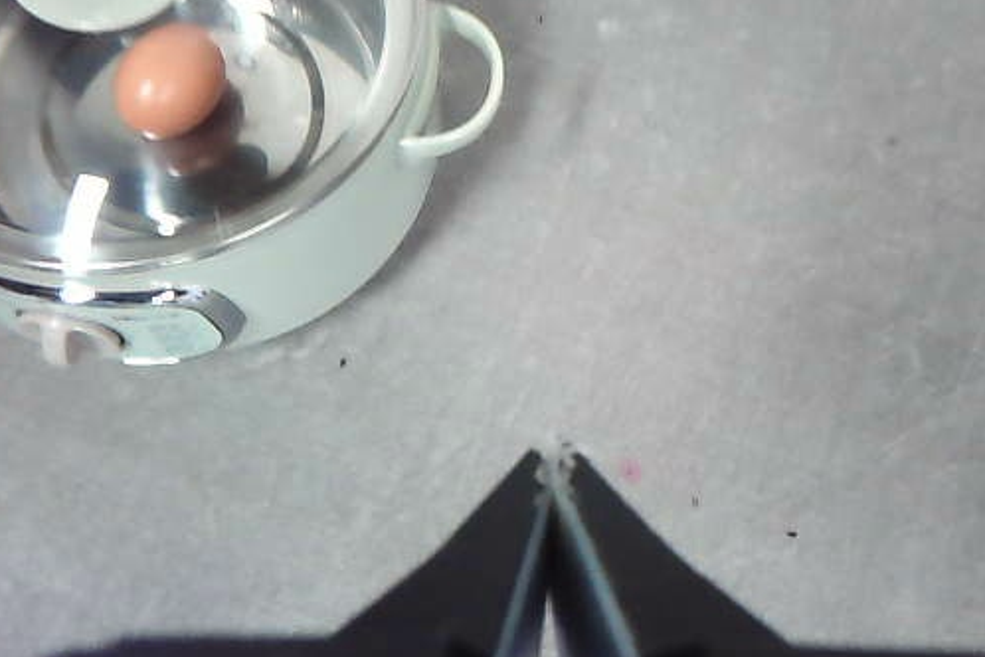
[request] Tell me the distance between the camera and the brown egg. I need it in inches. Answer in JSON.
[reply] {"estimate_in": 15.7}
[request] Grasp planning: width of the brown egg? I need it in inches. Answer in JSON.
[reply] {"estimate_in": 2.1}
